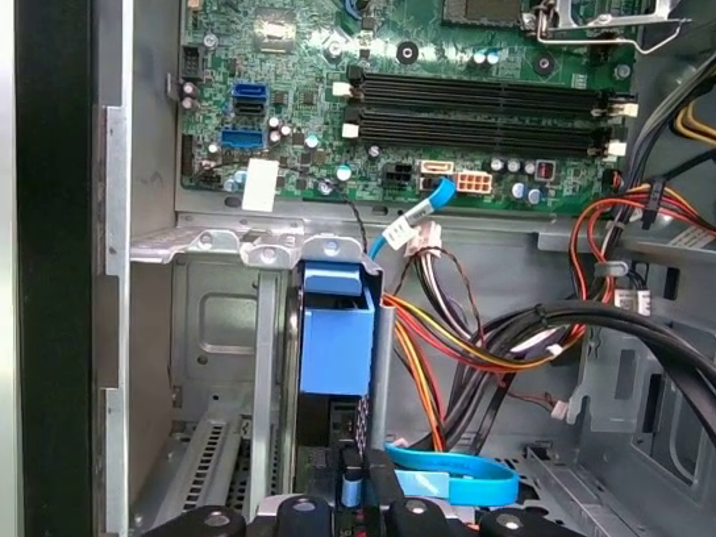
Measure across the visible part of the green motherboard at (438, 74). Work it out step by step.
Real span ≈ 24.5 cm
Edges: (182, 61), (629, 85)
Span in the image = √((629 - 182)² + (85 - 61)²) = 448 px
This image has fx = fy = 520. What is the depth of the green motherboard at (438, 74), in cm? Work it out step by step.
Distance = focal length · real span / span in the image = 520 · 24.5 / 448 = 28.4 cm
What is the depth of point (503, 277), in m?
0.313
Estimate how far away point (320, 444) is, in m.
0.167
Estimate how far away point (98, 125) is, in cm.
13.4
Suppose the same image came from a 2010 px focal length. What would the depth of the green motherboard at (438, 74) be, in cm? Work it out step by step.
Distance = focal length · real span / span in the image = 2010 · 24.5 / 448 = 109.9 cm
